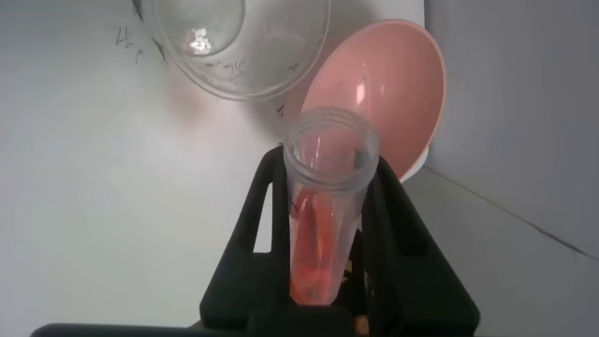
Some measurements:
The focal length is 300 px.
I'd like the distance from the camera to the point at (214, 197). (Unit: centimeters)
29 centimeters

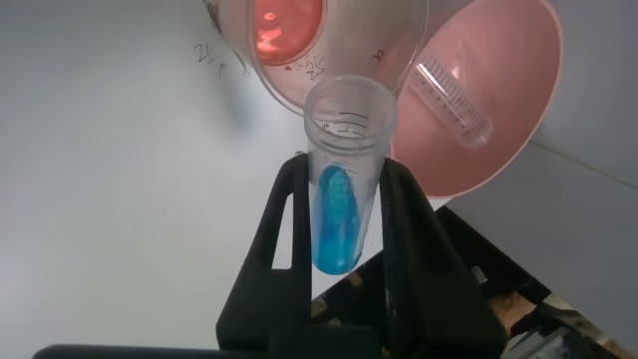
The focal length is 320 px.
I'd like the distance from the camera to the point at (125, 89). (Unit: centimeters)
20 centimeters

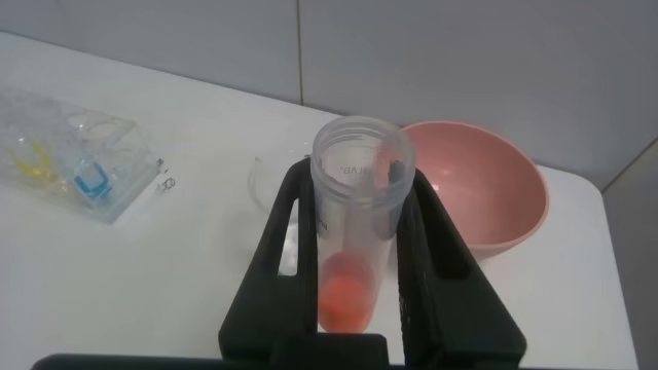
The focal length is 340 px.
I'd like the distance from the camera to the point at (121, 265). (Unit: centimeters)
31 centimeters

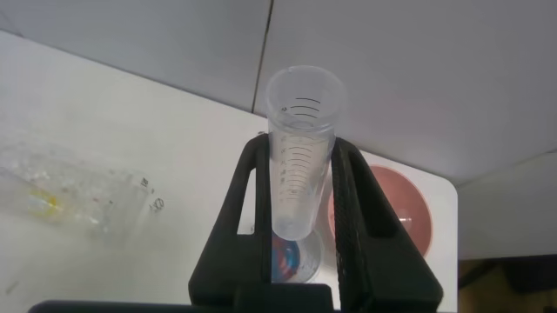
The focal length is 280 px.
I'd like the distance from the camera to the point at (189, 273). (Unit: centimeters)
37 centimeters

